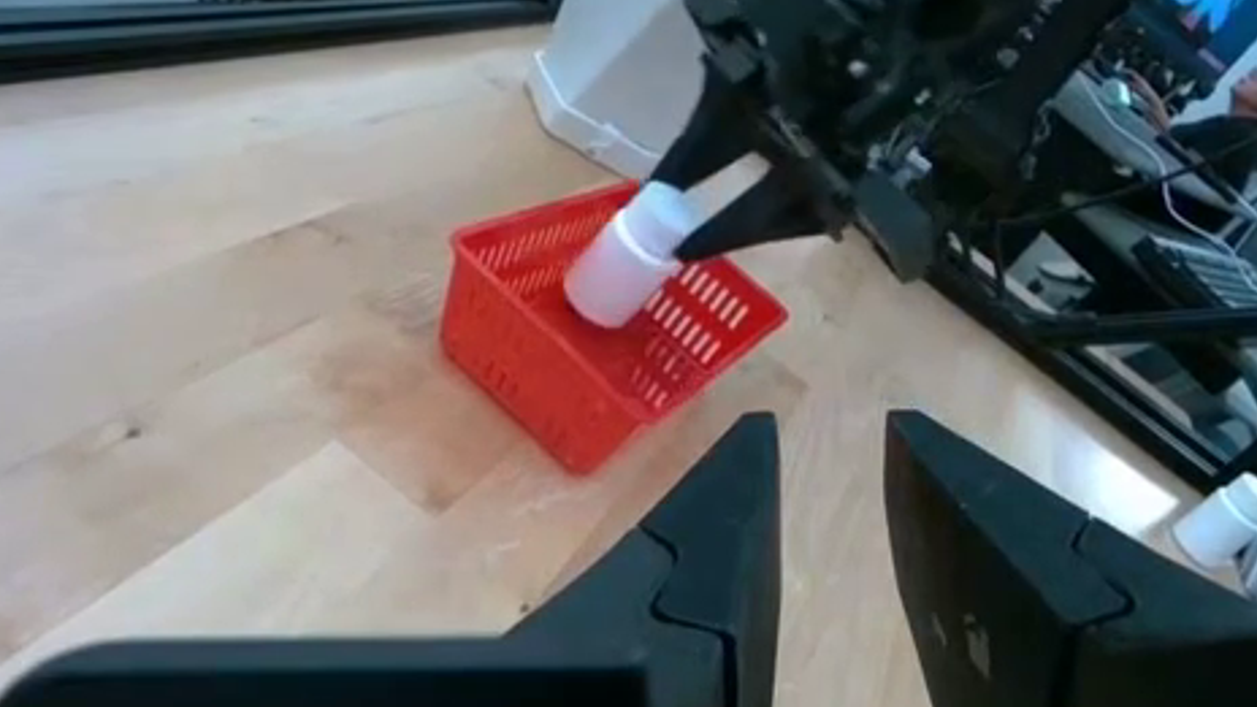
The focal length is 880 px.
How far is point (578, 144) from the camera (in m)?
0.60
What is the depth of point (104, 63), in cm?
39.2
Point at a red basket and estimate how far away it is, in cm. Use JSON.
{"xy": [589, 383], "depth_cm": 34.9}
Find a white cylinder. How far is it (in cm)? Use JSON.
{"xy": [624, 264], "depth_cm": 42.2}
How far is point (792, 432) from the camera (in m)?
0.49
